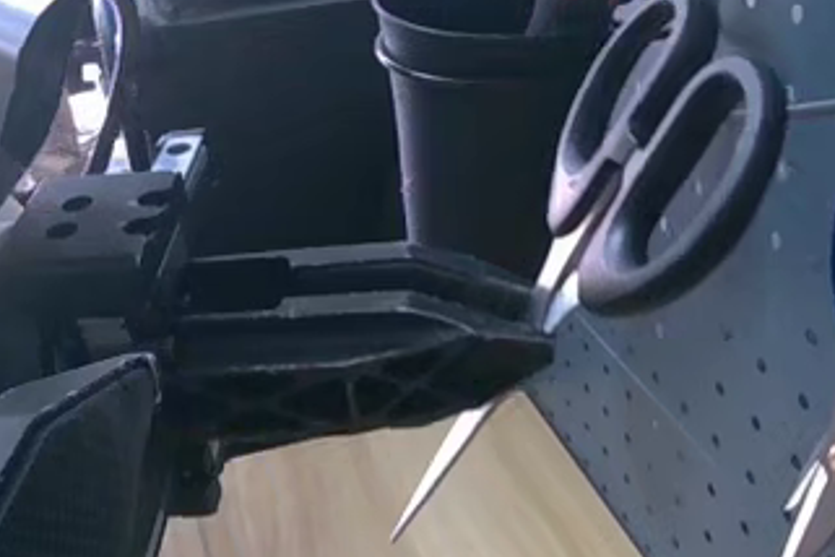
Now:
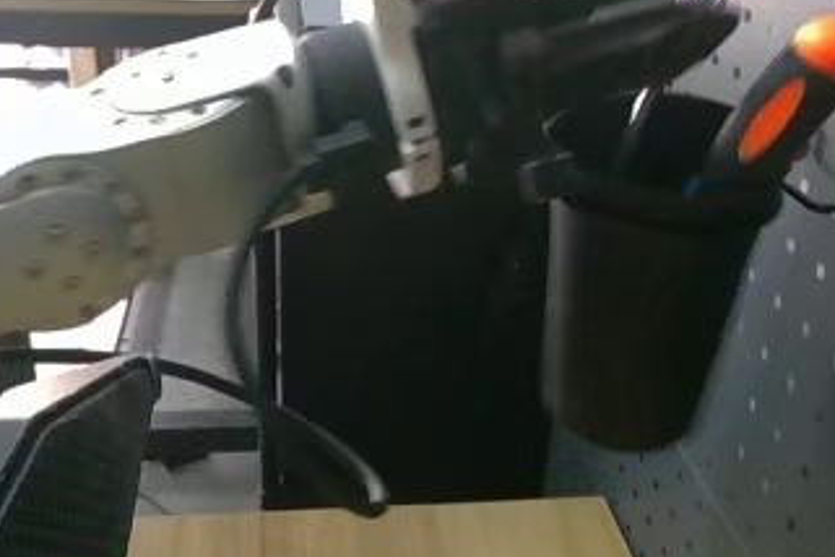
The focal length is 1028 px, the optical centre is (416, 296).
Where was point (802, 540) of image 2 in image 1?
[700, 370]
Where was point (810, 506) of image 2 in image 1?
[701, 335]
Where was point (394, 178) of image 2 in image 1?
moved
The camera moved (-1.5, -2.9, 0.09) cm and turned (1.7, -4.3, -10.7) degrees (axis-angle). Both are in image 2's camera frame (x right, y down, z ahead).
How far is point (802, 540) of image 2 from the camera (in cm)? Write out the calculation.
In image 1: (700, 370)
Lens distortion: small
With the camera's turn undone = (700, 370) rotated by (-1.7, 4.3, 10.7) degrees = (763, 463)
Disparity in y = 463 − 540 = -77 px
Pixels from centre = 463 − 296 = 167 px
Depth = (focal length × move down − pixels from centre × move ahead) / disparity = (1028 × (-2.9) − 167 × 0.09) / (-77) = (-2981.2 − 15.03) / (-77) = -2996.23 / (-77) = 38.9 cm
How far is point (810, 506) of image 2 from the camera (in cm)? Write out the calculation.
In image 1: (701, 335)
Lens distortion: small
With the camera's turn undone = (701, 335) rotated by (-1.7, 4.3, 10.7) degrees = (771, 428)
Disparity in y = 428 − 506 = -78 px
Pixels from centre = 428 − 296 = 132 px
Depth = (focal length × move down − pixels from centre × move ahead) / disparity = (1028 × (-2.9) − 132 × 0.09) / (-78) = (-2981.2 − 11.88) / (-78) = -2993.08 / (-78) = 38.4 cm
